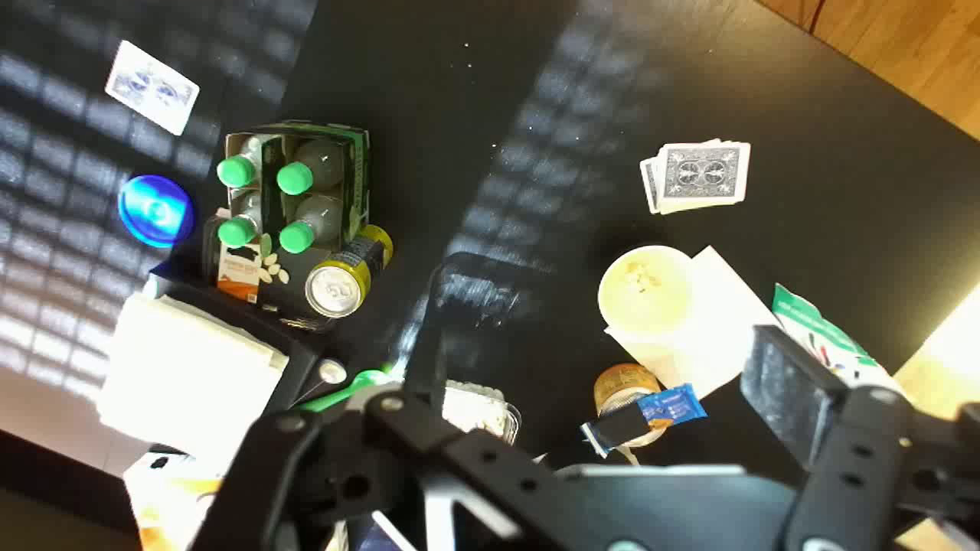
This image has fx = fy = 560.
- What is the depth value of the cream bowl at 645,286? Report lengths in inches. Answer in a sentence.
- The z-distance from the camera to the cream bowl at 645,286 is 26.4 in.
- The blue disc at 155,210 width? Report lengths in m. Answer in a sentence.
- The physical width of the blue disc at 155,210 comes out to 0.093 m.
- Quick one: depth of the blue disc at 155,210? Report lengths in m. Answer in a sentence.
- The blue disc at 155,210 appears at a camera distance of 0.677 m.
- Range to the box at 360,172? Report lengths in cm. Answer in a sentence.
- The camera is separated from the box at 360,172 by 60.9 cm.
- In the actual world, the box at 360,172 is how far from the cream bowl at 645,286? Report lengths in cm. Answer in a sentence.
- The straight-line distance between the box at 360,172 and the cream bowl at 645,286 is 35.5 cm.
